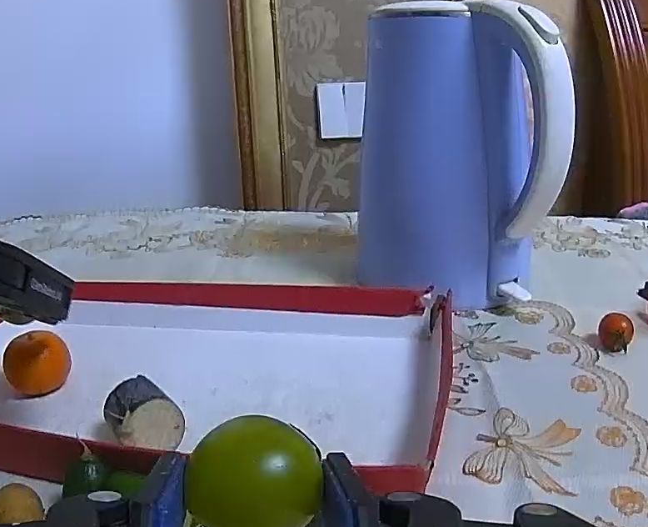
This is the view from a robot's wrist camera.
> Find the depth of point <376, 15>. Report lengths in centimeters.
Estimated at 45.8 centimeters.
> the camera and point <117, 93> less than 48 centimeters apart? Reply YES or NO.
NO
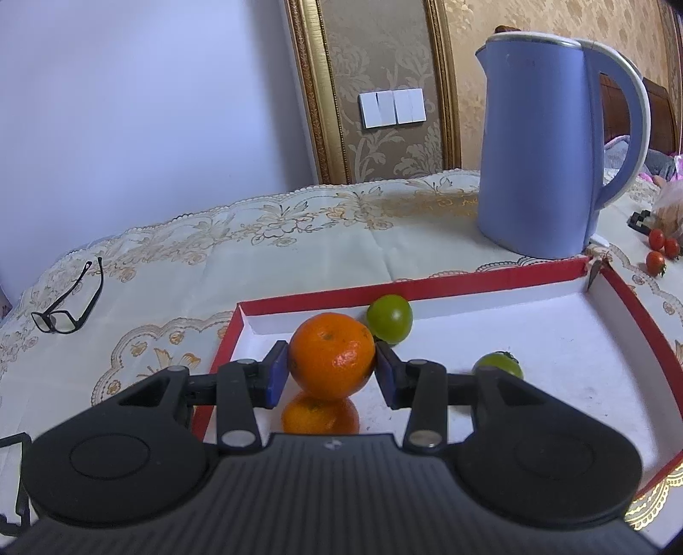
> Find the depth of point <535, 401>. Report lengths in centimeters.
Estimated at 6.8 centimeters.
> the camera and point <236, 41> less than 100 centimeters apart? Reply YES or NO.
YES
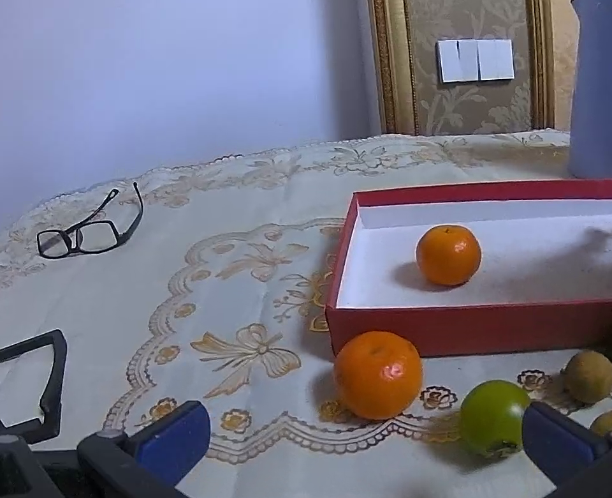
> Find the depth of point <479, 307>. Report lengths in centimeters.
Estimated at 22.8 centimeters.
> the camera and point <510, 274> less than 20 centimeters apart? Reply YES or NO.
NO
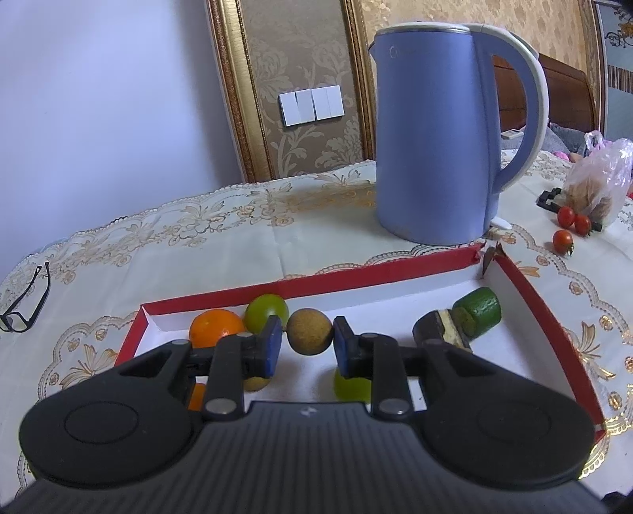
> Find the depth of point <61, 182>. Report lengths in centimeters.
Estimated at 63.6 centimeters.
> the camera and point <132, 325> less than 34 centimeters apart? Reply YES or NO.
YES
